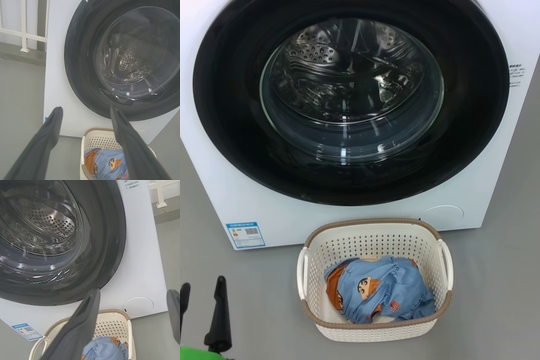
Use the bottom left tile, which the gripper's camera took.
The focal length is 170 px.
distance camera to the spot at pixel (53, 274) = 0.47 m.
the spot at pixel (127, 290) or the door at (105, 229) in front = The door at (105, 229).
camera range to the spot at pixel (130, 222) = 0.36 m.
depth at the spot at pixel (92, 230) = 0.36 m.
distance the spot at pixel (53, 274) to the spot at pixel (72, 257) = 0.07 m.
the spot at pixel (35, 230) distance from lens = 0.47 m.
